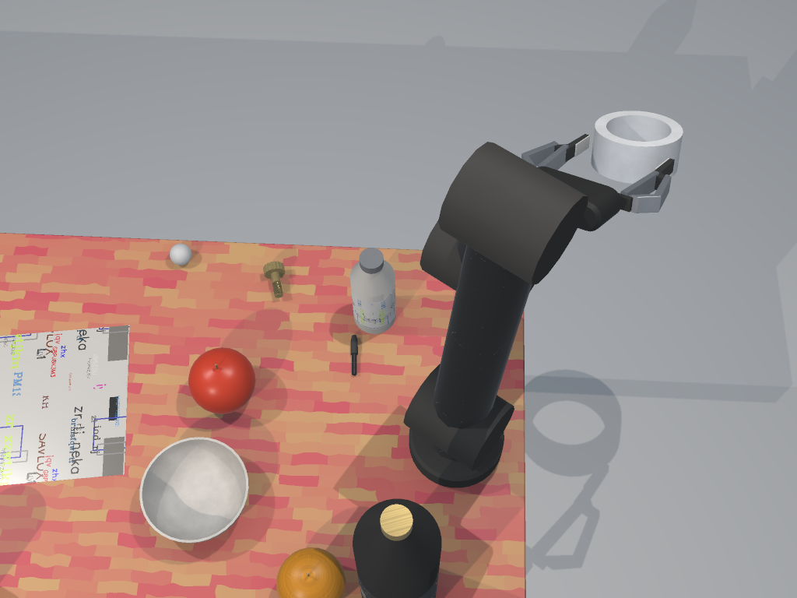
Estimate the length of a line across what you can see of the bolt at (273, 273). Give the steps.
Real span ≈ 4.5 cm
Endpoints: (273, 261), (273, 293)
Apparent span = 293 − 261 = 32 px
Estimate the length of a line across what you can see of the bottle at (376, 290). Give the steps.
Real span ≈ 5.5 cm
Endpoints: (351, 291), (395, 290)
Apparent span = √((395 − 351)² + (291 − 290)²) = 44 px
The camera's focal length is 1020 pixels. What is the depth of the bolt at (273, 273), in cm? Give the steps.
Depth = focal length × real span / apparent span = 1020 × 4.5 / 32 = 143.4 cm
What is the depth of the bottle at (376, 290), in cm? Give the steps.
Depth = focal length × real span / apparent span = 1020 × 5.5 / 44 = 127.5 cm
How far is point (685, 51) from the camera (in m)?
2.381
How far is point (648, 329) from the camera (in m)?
2.044
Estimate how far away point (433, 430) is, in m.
1.182
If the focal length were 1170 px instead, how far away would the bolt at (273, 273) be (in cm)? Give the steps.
Depth = focal length × real span / apparent span = 1170 × 4.5 / 32 = 164.5 cm
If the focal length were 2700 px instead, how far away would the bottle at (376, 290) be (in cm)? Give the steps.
Depth = focal length × real span / apparent span = 2700 × 5.5 / 44 = 337.5 cm
